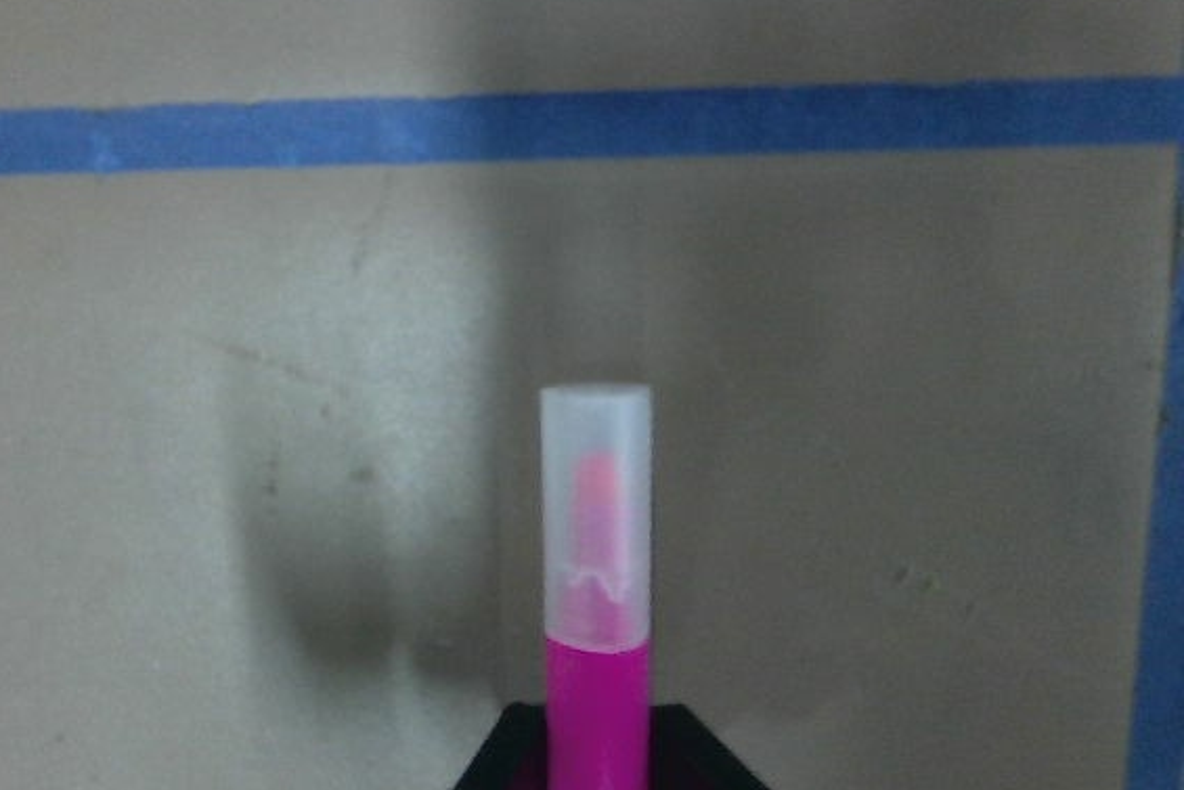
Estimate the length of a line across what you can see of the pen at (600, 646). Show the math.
Physical size ~ 1.5 cm
Edge pixels: (545, 646), (650, 646)
Apparent size = 650 - 545 = 105 px
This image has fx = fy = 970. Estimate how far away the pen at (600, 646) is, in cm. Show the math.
Distance = focal length * physical size / apparent size = 970 * 1.5 / 105 = 13.9 cm
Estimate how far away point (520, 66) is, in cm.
14.7
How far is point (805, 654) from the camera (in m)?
0.161
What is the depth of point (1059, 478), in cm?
15.6
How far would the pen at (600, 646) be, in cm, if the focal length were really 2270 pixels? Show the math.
Distance = focal length * physical size / apparent size = 2270 * 1.5 / 105 = 32.4 cm
